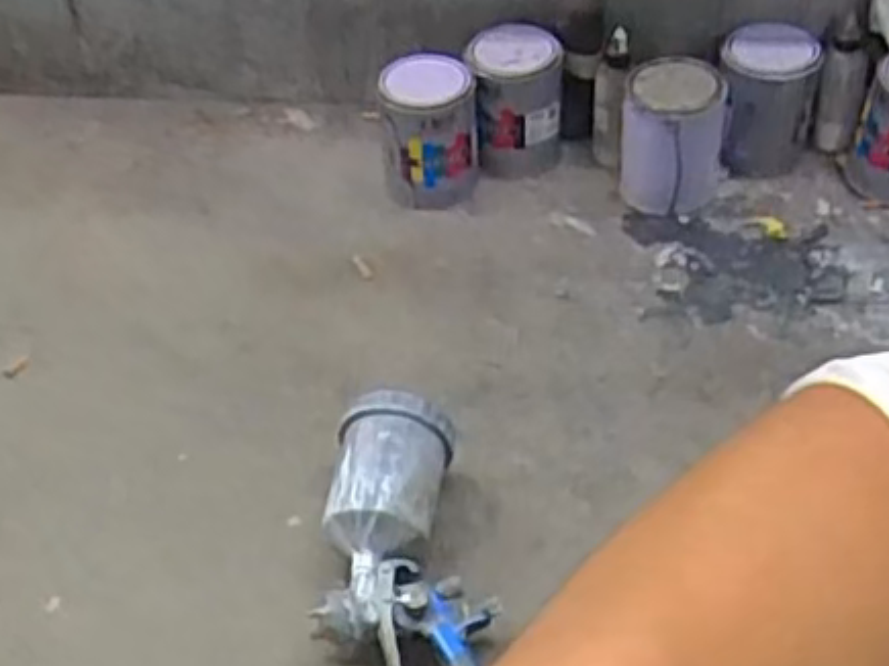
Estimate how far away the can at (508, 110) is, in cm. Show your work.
Endpoints: (513, 23), (513, 179)
Real span ~ 18.2 cm
Apparent span = 179 - 23 = 156 px
Focal length ~ 1180 px
Depth = focal length * real span / apparent span = 1180 * 18.2 / 156 = 137.7 cm
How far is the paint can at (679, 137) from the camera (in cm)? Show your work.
Endpoints: (677, 56), (667, 218)
Real span ~ 18.1 cm
Apparent span = sqrt((677 - 667)**2 + (218 - 56)**2) = 162 px
Depth = focal length * real span / apparent span = 1180 * 18.1 / 162 = 131.8 cm
